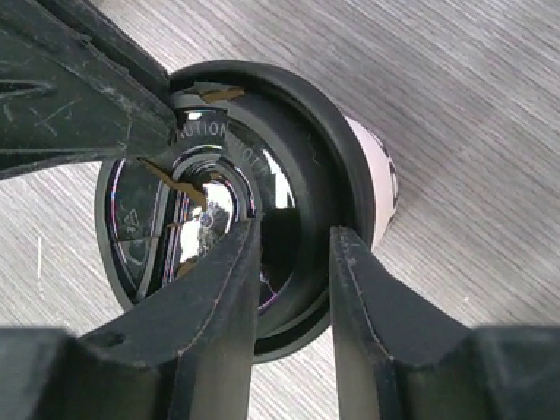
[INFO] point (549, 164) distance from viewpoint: 23.0 cm.
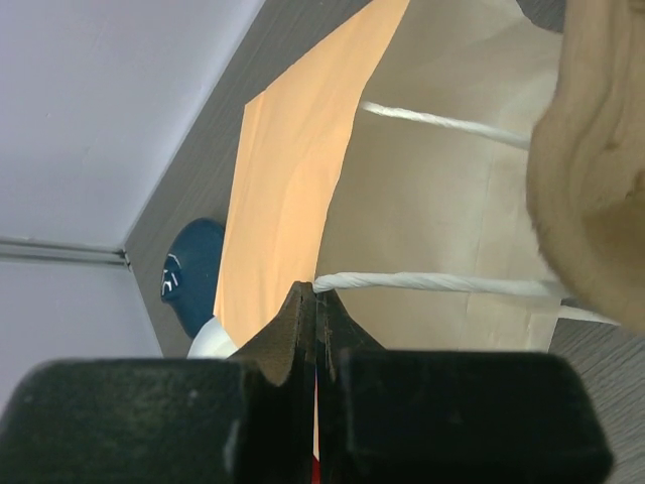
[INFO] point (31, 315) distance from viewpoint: 59.9 cm.
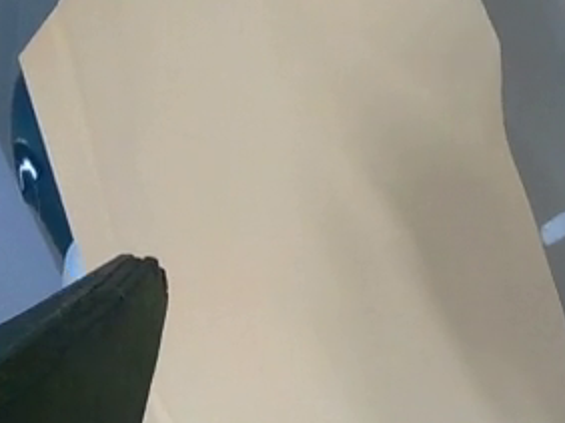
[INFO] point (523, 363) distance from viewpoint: 16.3 cm.
